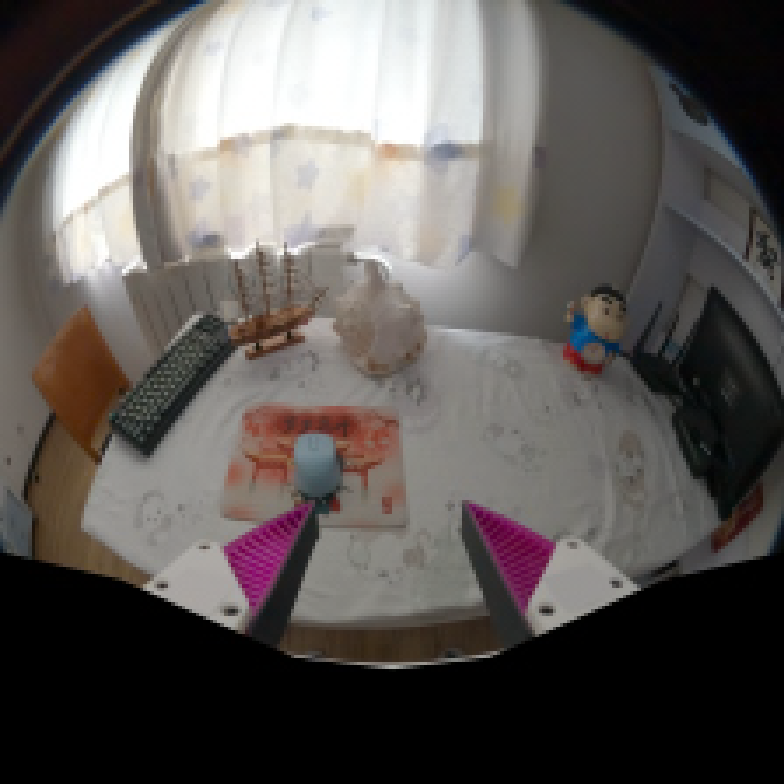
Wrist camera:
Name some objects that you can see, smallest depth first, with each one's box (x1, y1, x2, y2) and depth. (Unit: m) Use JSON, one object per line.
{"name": "light blue computer mouse", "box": [294, 434, 340, 500], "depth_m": 0.385}
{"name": "black keyboard", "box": [108, 315, 234, 455], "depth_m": 0.403}
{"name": "red mouse pad", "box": [220, 406, 406, 528], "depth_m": 0.467}
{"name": "white conch shell", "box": [332, 262, 427, 374], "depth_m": 0.527}
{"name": "cartoon boy figurine", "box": [564, 284, 626, 374], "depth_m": 0.543}
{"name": "wooden model ship", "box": [228, 242, 326, 360], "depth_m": 0.551}
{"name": "white radiator", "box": [122, 248, 346, 357], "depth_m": 0.784}

